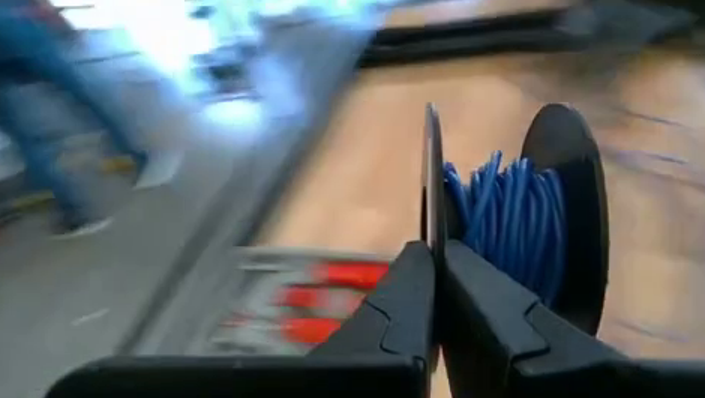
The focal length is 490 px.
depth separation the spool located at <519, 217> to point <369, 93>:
56.6 cm
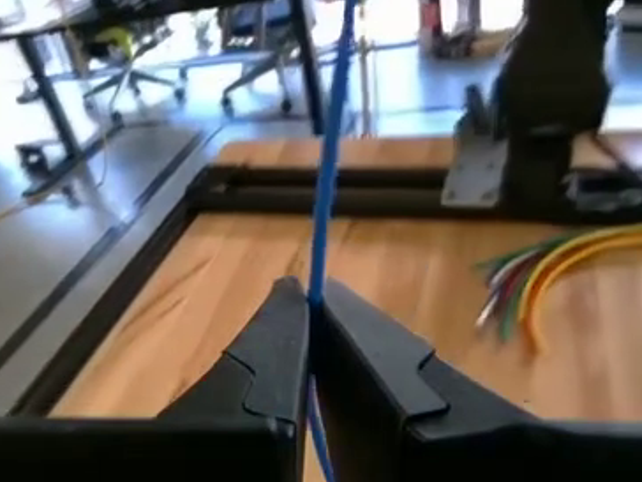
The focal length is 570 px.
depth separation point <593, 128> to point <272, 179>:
11.6 cm
